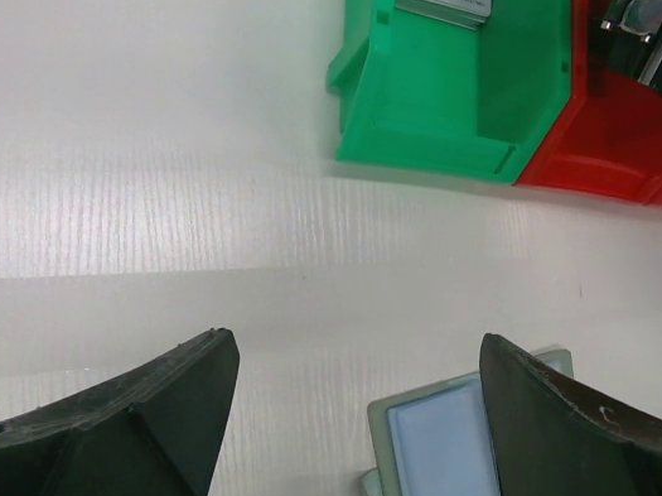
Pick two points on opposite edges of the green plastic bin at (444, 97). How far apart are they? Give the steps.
True size ≈ 13.6 cm
Opposite edges: (328, 80), (570, 80)
Size in pixels = 570 − 328 = 242 px
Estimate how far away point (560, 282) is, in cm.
36.8
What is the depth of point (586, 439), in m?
0.073
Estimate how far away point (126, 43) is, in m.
0.257
